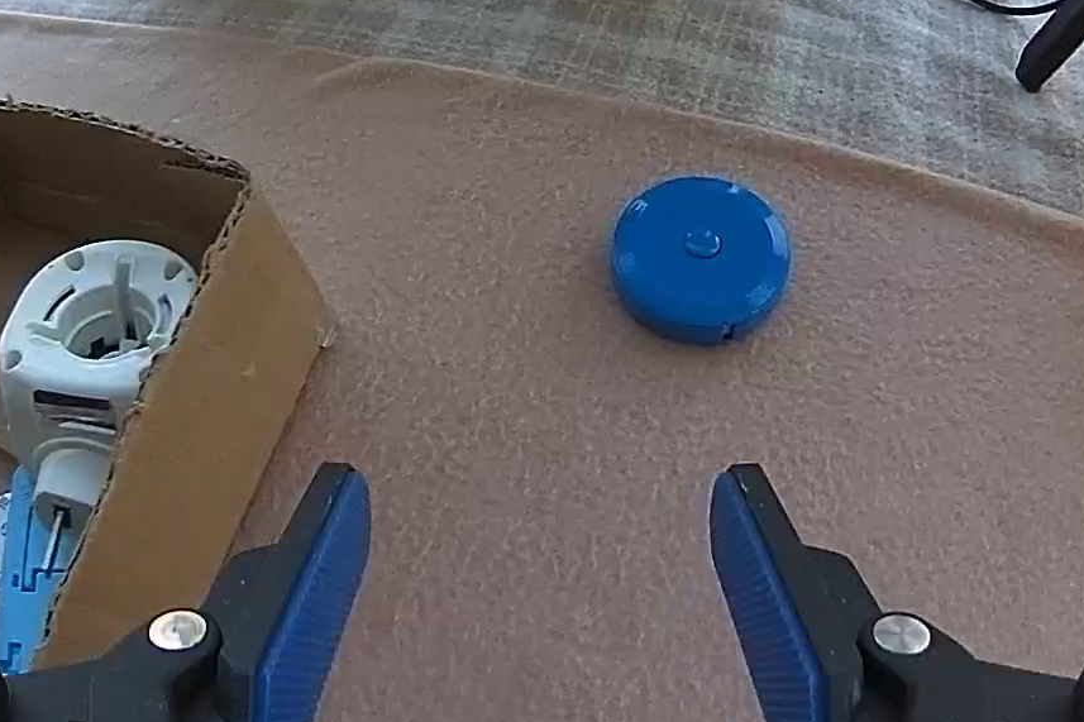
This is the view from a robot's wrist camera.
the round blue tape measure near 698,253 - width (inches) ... 1.9
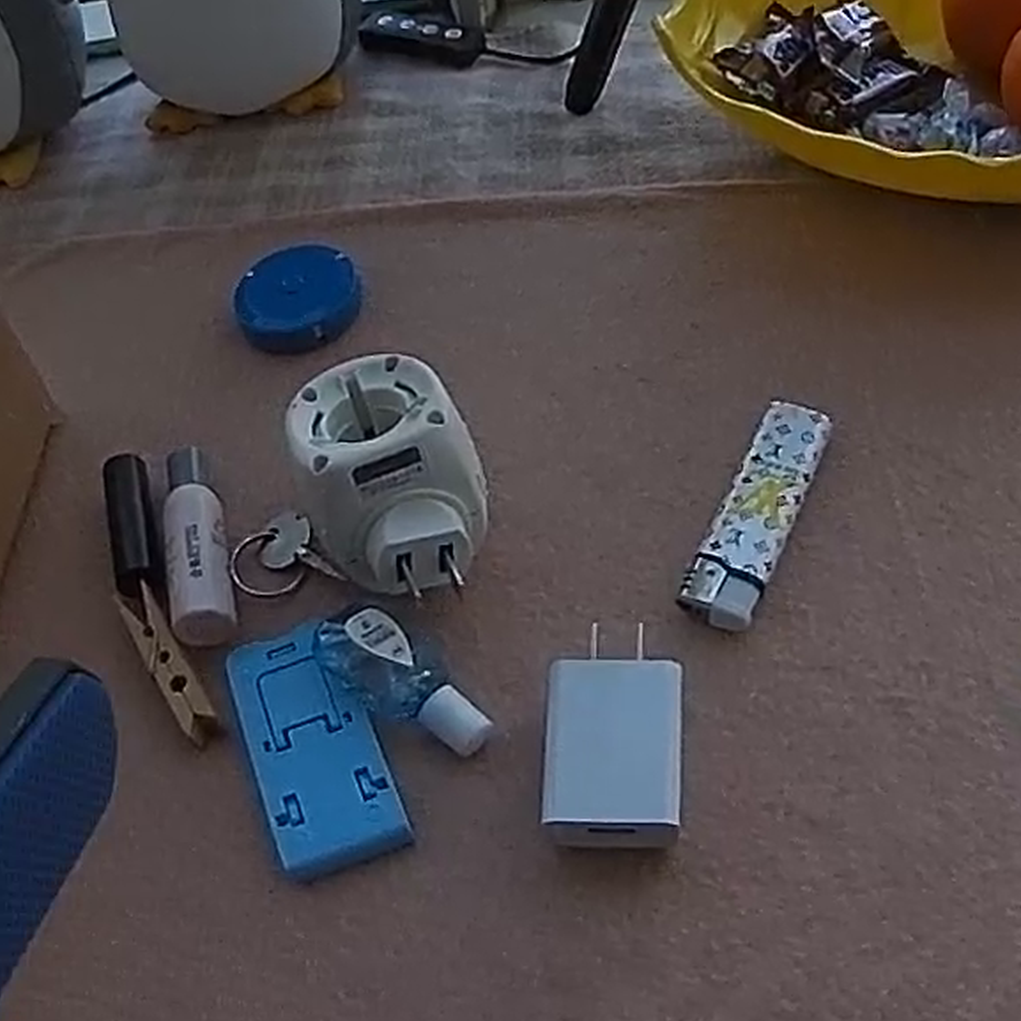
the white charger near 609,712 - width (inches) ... 1.3
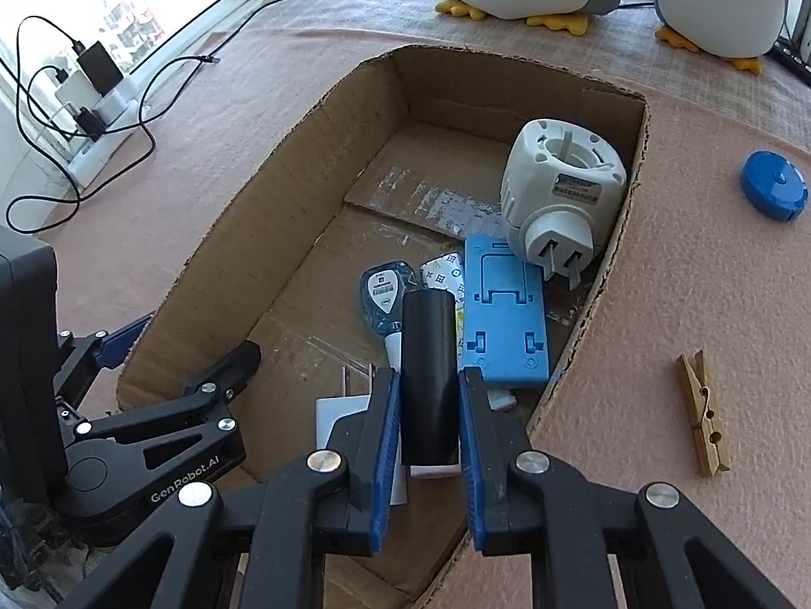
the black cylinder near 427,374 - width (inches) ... 0.6
